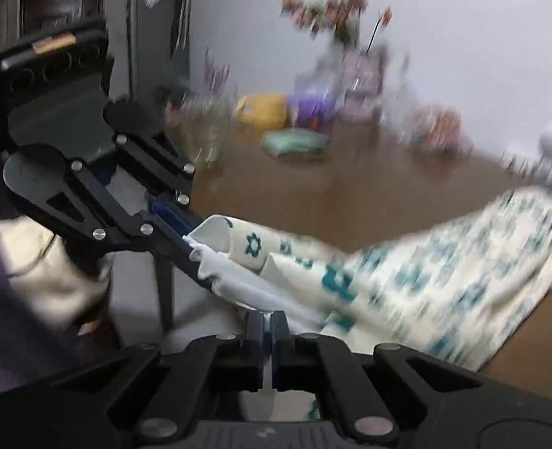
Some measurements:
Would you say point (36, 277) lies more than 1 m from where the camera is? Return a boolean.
false
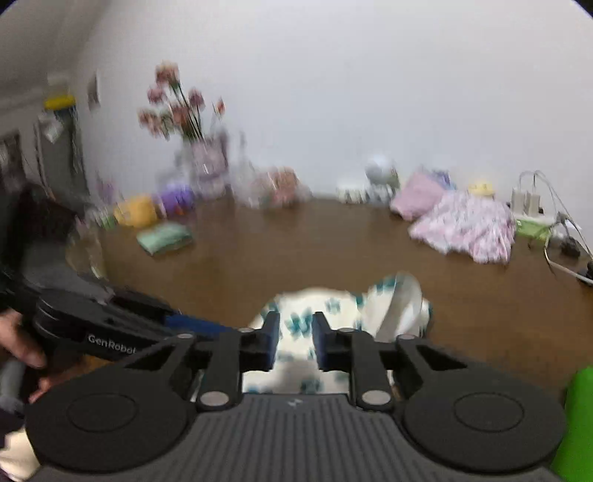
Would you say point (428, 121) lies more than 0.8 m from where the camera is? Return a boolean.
false
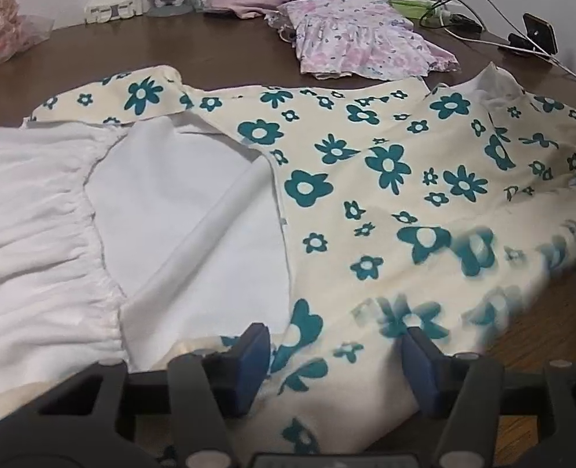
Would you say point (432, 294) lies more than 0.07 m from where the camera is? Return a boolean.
true
